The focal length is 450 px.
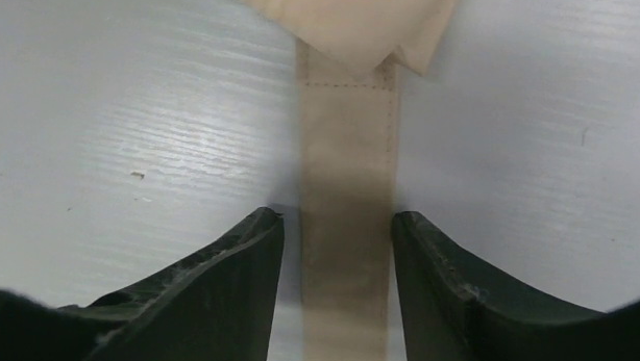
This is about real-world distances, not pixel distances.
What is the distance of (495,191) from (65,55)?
0.143 meters

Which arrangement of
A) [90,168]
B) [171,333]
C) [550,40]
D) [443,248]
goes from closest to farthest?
[171,333] → [443,248] → [550,40] → [90,168]

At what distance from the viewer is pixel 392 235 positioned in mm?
147

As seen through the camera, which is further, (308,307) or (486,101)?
(308,307)

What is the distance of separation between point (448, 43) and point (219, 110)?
7.4 centimetres

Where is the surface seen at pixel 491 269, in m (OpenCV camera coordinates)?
(0.036, 0.019, 0.093)

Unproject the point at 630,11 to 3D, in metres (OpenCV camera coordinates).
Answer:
(0.091, -0.050, 0.124)

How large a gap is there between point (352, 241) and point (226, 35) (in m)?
0.077

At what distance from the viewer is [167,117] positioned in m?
0.145

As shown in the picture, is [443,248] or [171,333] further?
[443,248]

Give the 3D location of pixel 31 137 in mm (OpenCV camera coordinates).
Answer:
(-94, -14, 151)

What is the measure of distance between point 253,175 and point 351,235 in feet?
0.125

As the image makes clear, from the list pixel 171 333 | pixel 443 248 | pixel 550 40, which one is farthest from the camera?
pixel 550 40

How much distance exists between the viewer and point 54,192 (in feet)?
0.512

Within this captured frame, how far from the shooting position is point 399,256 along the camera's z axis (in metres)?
0.142

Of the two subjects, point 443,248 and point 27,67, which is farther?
point 27,67

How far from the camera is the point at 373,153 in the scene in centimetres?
14.2

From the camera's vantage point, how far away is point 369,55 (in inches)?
4.05

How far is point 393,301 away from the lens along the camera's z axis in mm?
158

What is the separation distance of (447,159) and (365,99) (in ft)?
0.109

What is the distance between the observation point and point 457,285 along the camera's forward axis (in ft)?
0.276

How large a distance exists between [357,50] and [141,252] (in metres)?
0.107

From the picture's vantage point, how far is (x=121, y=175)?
15.3cm
